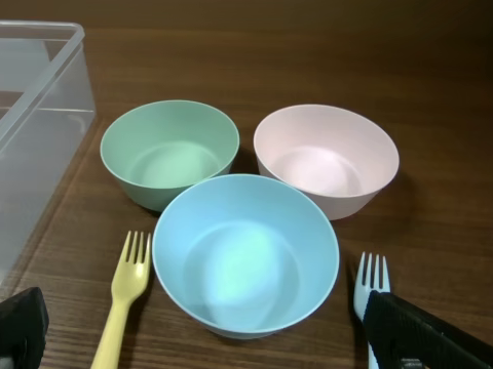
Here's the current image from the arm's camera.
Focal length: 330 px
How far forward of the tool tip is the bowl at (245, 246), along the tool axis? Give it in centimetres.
14.8 cm
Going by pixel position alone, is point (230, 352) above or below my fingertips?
Below
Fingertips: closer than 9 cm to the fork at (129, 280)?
No
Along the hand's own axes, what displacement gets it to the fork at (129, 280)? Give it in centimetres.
Left: 6.2 cm, down: 9.2 cm, forward: 11.6 cm
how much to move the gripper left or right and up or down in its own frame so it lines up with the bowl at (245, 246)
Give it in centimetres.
Right: 2.4 cm, down: 8.4 cm
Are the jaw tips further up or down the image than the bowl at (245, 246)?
Down
